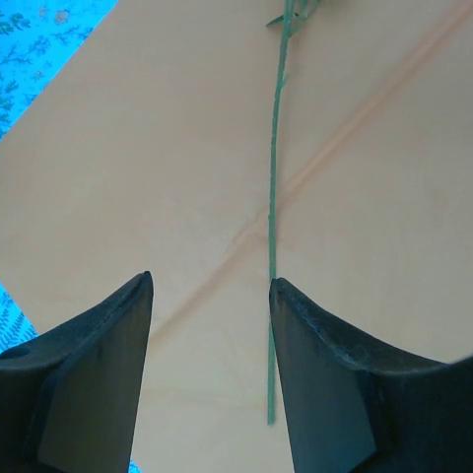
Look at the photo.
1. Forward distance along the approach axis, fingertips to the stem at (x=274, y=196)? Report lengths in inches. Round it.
roughly 7 in
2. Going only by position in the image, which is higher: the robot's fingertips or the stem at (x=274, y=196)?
the stem at (x=274, y=196)
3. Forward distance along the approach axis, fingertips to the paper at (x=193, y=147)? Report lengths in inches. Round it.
roughly 9 in
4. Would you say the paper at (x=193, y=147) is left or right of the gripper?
left
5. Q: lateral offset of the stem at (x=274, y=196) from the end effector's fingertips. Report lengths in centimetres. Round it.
6 cm to the right
